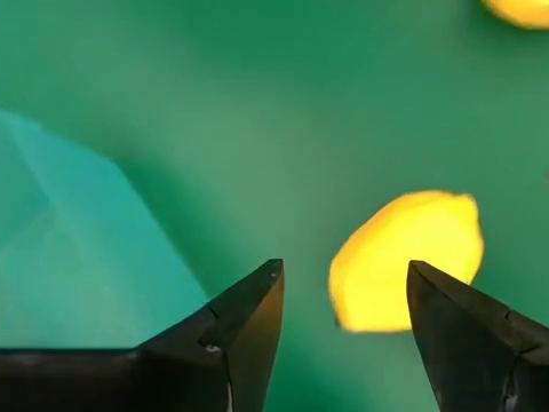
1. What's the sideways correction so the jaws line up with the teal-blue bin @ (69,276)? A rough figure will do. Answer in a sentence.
The lateral shift required before the jaws line up with the teal-blue bin is 155 mm to the left.
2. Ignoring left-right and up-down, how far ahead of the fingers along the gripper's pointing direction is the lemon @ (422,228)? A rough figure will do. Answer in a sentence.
To be level with the lemon @ (422,228), the gripper must still advance 23 mm.
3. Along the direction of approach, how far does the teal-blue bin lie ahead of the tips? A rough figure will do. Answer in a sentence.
Depth-wise, along the approach, the teal-blue bin lies in front of the fingers by 92 mm.
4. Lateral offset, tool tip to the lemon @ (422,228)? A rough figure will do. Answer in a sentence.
Taken left-right from the claw, the lemon @ (422,228) is located 27 mm to the right.
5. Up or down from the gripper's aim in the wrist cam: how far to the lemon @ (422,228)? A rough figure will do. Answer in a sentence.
In tool coordinates, the vertical delta from the gripper's pointing axis to the lemon @ (422,228) is 5 mm up.
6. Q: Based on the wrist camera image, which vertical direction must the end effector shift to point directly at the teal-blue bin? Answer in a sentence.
Seen from the hand camera, aiming at the teal-blue bin calls for a shift down.
